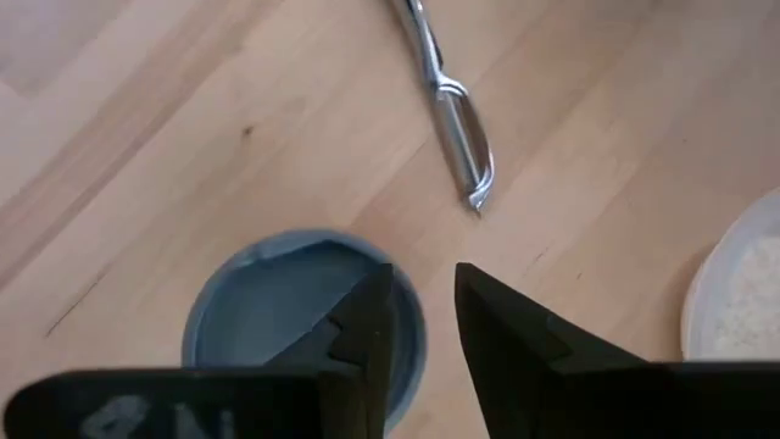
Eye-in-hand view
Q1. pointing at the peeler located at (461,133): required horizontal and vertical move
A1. 22 mm right, 29 mm up.

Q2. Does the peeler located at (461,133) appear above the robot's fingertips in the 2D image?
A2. Yes.

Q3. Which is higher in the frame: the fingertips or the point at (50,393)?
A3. The fingertips.

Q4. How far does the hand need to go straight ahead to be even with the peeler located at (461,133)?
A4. 90 mm.

